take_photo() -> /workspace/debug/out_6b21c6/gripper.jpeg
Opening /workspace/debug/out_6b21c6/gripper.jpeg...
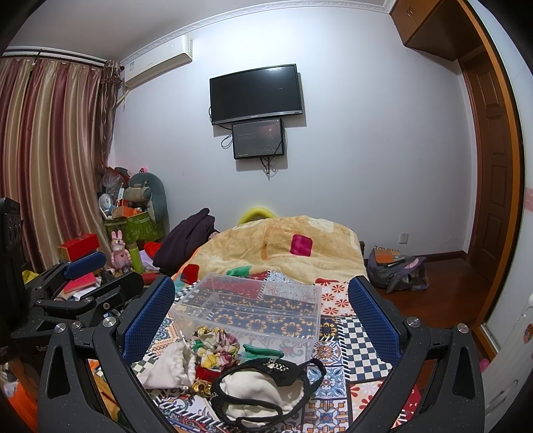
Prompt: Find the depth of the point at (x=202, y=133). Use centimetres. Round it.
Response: About 161 cm from the camera.

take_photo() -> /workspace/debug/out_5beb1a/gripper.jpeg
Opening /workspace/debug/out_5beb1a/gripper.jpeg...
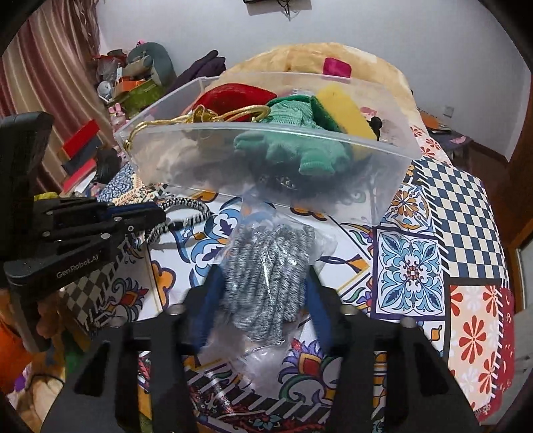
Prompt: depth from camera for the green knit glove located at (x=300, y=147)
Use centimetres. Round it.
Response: About 11 cm from the camera.

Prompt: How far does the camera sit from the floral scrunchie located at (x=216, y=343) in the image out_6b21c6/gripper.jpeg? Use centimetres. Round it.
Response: It's 27 cm away.

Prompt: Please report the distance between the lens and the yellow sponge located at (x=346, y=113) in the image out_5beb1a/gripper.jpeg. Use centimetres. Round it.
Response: Looks like 14 cm.

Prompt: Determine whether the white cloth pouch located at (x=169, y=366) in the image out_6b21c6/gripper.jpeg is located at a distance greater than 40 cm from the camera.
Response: No.

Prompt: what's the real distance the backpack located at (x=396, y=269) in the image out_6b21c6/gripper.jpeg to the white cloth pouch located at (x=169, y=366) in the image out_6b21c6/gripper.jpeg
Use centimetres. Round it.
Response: 142 cm

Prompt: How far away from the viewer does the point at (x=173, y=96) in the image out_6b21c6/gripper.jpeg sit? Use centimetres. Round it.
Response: Estimated at 156 cm.

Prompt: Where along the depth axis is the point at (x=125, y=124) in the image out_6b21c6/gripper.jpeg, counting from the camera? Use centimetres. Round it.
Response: The depth is 174 cm.

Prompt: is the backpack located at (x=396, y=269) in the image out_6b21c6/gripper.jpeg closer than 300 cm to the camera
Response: Yes.

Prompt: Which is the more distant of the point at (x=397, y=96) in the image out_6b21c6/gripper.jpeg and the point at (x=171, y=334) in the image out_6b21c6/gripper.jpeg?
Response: My answer is the point at (x=397, y=96) in the image out_6b21c6/gripper.jpeg.

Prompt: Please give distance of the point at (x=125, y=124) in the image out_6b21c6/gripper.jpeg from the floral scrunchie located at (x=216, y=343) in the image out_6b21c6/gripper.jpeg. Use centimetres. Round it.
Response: Somewhere around 240 cm.

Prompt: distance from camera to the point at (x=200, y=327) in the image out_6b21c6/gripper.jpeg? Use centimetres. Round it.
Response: I'd say 31 cm.

